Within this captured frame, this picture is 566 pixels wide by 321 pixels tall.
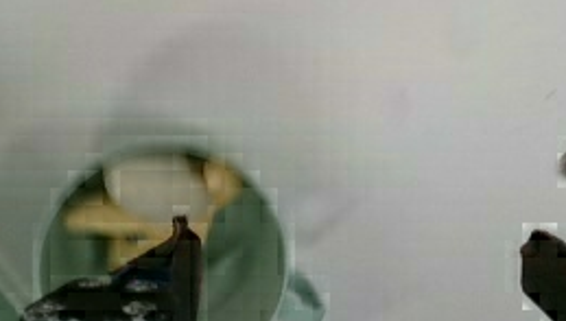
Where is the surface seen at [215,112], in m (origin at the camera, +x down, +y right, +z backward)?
(-0.027, -0.037, -0.371)

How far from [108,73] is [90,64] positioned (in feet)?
0.04

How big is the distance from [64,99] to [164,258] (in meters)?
0.25

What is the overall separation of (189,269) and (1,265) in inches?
10.43

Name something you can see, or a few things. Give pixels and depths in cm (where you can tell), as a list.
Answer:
- banana (95, 219)
- mug (248, 234): 36.0 cm

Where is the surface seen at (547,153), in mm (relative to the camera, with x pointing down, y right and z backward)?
(-4, 142, -378)

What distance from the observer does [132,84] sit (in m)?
0.37

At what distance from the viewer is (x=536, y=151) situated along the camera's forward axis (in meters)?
0.38

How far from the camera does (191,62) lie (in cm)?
37.0

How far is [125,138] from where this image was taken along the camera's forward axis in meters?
0.36

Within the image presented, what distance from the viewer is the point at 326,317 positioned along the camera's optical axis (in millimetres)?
378

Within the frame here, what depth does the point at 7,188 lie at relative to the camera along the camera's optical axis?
361 mm

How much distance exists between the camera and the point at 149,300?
11.9 centimetres

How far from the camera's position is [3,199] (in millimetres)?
361

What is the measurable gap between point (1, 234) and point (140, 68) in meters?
0.12
